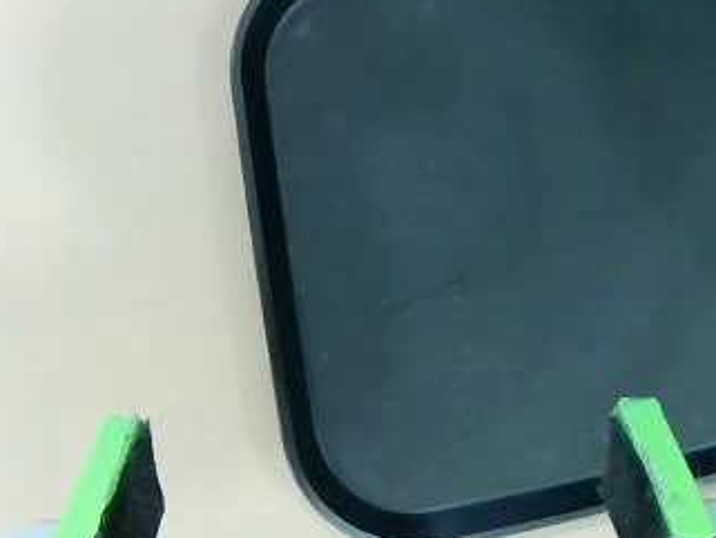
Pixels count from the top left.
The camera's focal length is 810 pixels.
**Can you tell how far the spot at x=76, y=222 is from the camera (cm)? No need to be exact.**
33

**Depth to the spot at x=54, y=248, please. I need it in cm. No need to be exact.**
33

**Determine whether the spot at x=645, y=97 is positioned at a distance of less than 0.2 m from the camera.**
No.

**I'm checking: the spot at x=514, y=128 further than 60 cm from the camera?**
No.

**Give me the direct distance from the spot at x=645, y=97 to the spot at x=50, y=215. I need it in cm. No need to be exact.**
27

